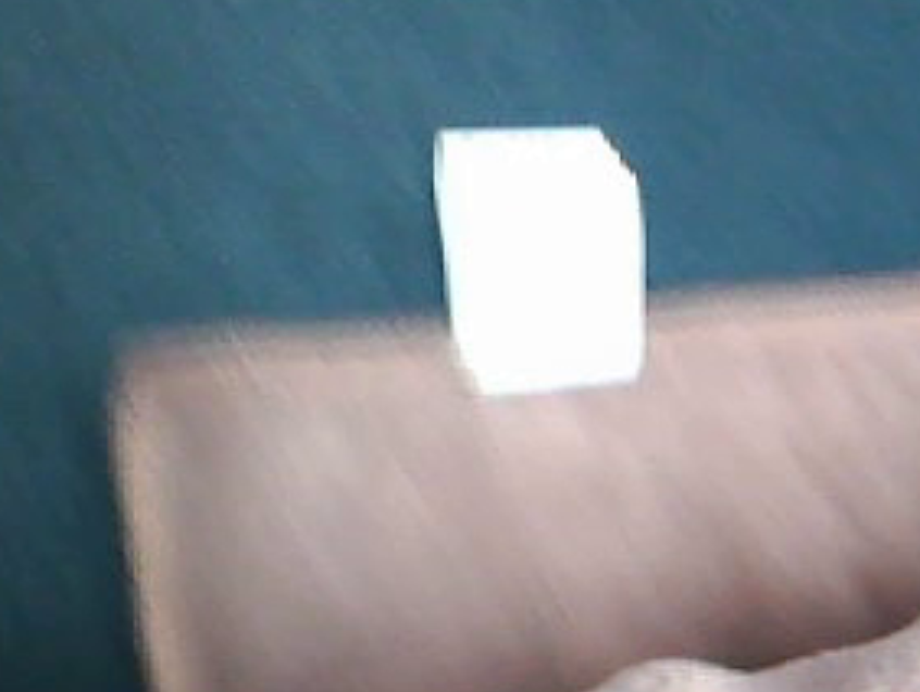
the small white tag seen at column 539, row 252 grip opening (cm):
3
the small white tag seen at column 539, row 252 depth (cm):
26
